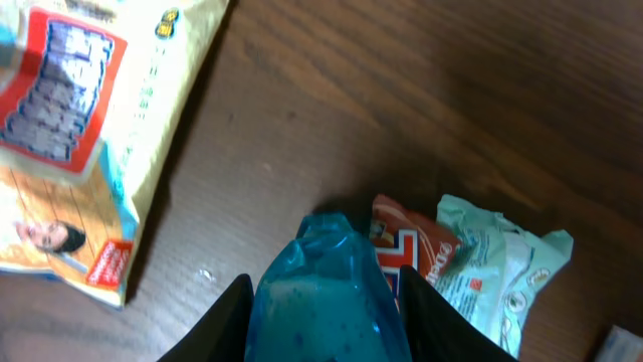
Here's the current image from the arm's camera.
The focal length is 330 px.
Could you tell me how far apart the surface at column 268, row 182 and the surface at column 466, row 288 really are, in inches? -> ~4.8 inches.
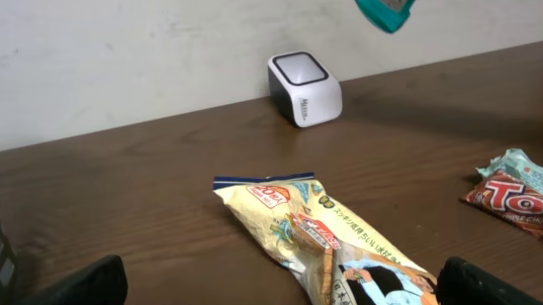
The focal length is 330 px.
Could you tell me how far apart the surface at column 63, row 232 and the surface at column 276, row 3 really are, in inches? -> ~18.4 inches.
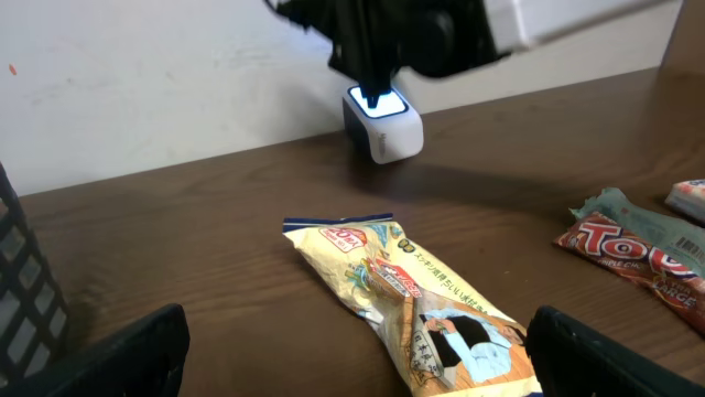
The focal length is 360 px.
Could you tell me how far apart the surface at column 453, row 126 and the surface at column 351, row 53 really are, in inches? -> ~15.1 inches.
